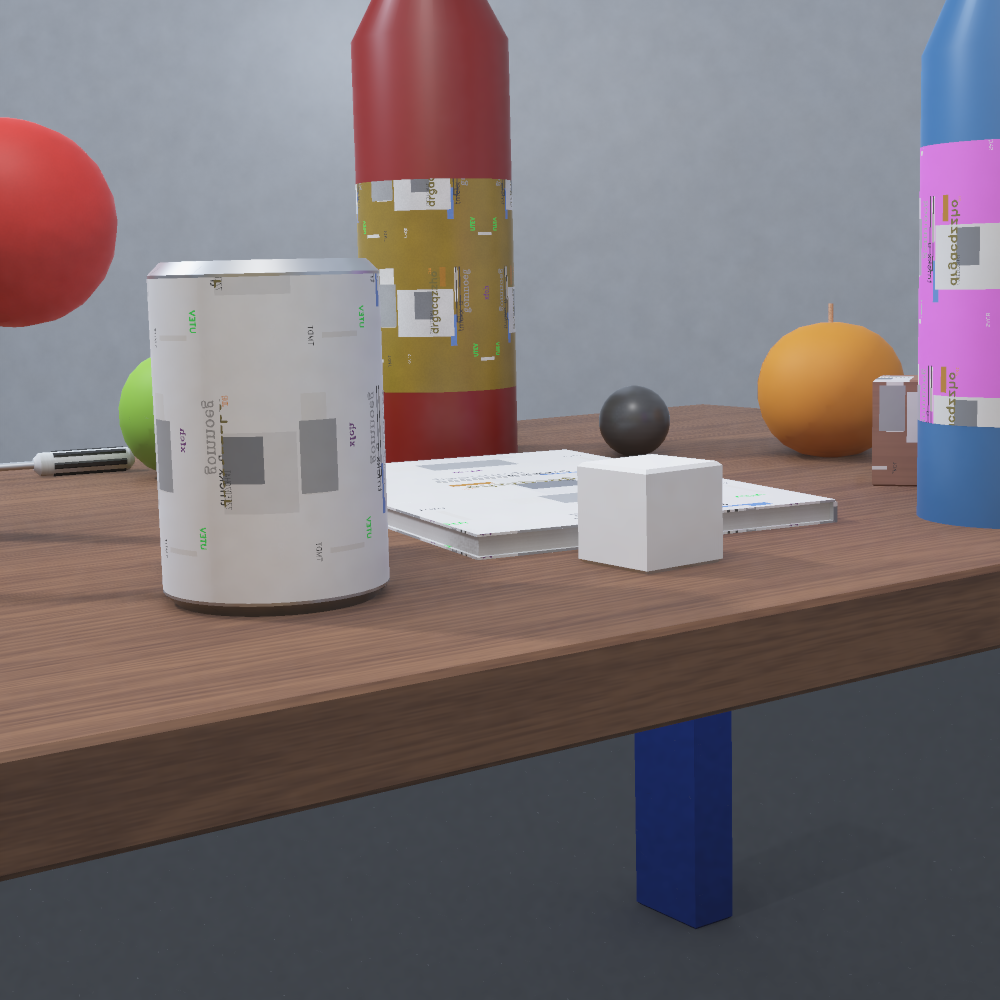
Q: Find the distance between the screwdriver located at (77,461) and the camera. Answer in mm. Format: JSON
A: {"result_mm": 901}
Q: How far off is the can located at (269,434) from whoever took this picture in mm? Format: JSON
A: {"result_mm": 503}
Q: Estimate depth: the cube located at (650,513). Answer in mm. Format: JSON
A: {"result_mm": 566}
